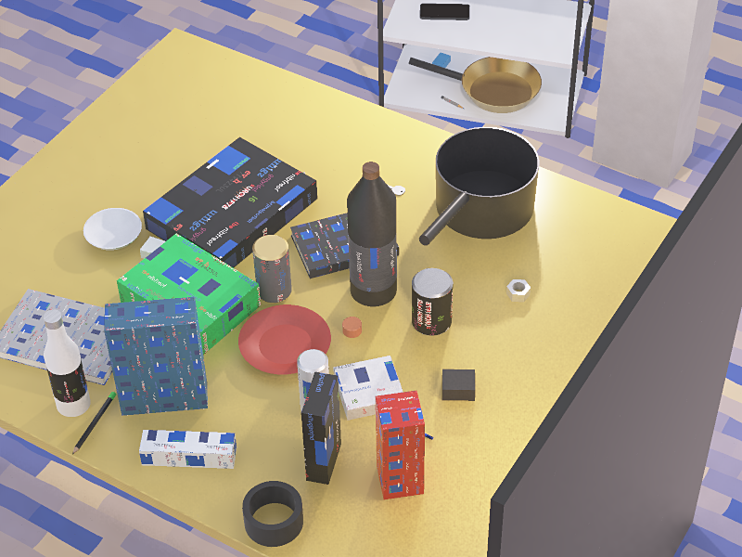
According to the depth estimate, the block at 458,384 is 2.78 m from the camera.
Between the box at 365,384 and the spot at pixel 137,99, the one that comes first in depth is the box at 365,384.
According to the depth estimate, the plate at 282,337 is 2.90 m from the camera.
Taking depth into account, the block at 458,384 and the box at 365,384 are 0.16 m apart.
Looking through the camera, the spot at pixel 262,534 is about 2.57 m away.
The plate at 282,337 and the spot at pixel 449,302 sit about 0.31 m from each other.
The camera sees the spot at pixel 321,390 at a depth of 2.58 m.
